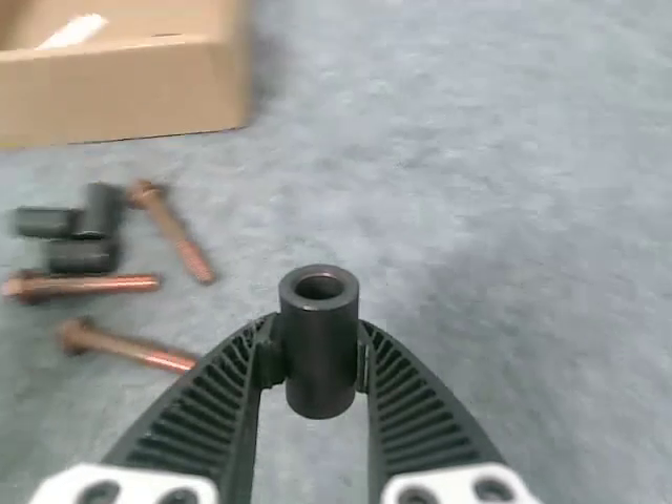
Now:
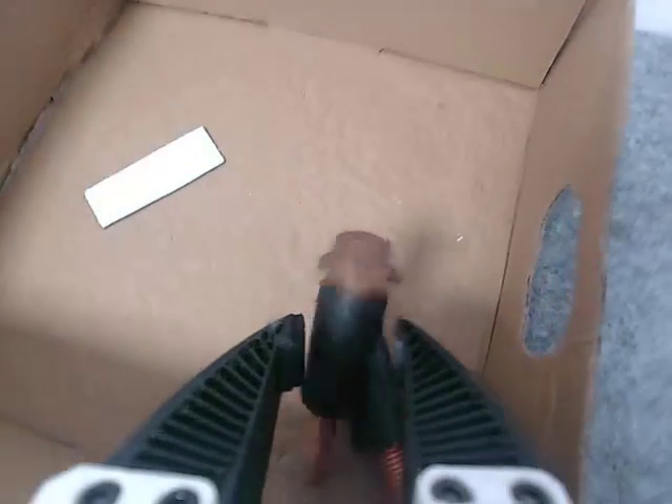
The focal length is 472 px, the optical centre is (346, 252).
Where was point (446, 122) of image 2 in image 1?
out of view
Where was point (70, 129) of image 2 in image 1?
[30, 40]
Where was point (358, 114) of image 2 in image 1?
out of view
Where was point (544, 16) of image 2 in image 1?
out of view
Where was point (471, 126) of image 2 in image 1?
out of view
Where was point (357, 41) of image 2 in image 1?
out of view
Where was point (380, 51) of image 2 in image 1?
out of view
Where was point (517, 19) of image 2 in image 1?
out of view
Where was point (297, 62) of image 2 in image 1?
out of view
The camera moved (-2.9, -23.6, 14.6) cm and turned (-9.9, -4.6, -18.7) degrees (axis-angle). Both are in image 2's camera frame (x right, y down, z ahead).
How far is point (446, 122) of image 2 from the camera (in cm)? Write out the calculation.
Same point in image 1: out of view, so can't triangulate
Depth ≈ 19.1 cm
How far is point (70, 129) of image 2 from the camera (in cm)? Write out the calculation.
Same point in image 1: (30, 40)
Lens distortion: small
Without the rotation = (30, 40) rotated by (9.9, 4.6, 18.7) degrees = (151, -148)
Shift in y = -148 - 129 = -277 px
Pixels from centre = -148 - 252 = -400 px
Depth = (focal length × move down - pixels from centre × move ahead) / shift = (472 × (-23.6) - (-400) × 14.6) / (-277) = (-11139.2 - (-5840)) / (-277) = -5299.2 / (-277) = 19.1 cm
